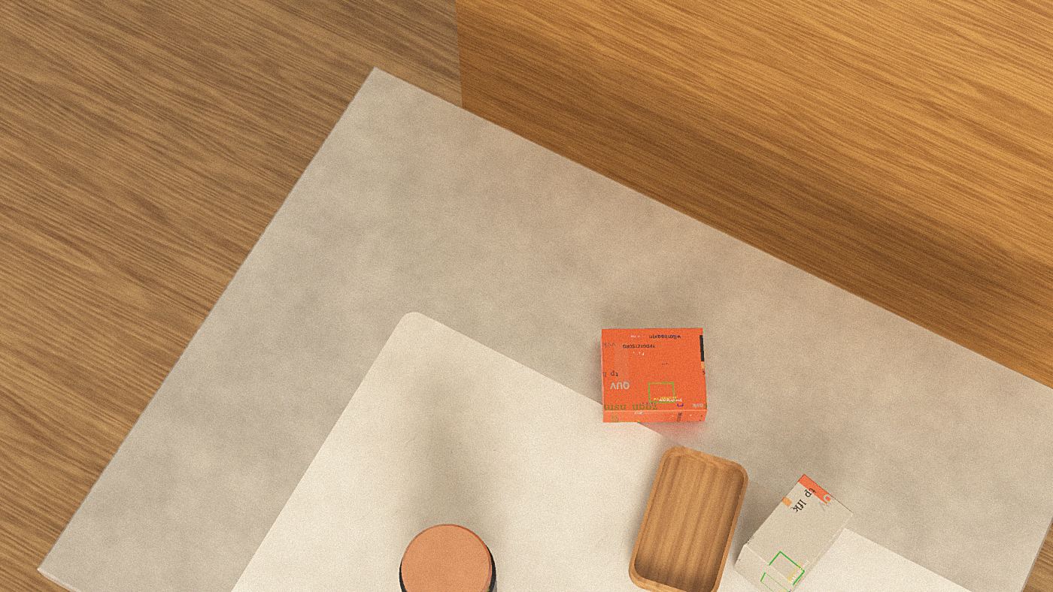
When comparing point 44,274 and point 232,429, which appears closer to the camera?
point 232,429

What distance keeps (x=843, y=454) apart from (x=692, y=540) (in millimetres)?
150

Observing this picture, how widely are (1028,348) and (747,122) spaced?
15.35 inches

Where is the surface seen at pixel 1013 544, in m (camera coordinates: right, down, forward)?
(0.398, 0.203, 1.384)

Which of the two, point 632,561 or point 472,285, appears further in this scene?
point 472,285

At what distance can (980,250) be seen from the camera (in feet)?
5.360

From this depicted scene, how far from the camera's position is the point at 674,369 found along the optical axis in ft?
4.643

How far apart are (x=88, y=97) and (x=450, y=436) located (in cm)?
132.7

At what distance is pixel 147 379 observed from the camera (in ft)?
7.715

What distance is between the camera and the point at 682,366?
4.646 ft

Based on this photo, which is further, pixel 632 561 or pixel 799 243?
pixel 799 243

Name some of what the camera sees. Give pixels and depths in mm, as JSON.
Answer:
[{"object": "box", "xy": [653, 375], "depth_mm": 1413}]

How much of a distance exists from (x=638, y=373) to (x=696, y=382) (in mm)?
49

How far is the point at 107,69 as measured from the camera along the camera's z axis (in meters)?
2.553

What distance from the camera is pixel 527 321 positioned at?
1.463 m

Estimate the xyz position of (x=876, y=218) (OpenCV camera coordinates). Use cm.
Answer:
(34.7, -7.7, 168.0)

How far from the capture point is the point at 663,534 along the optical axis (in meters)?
1.384

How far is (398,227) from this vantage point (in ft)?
4.920
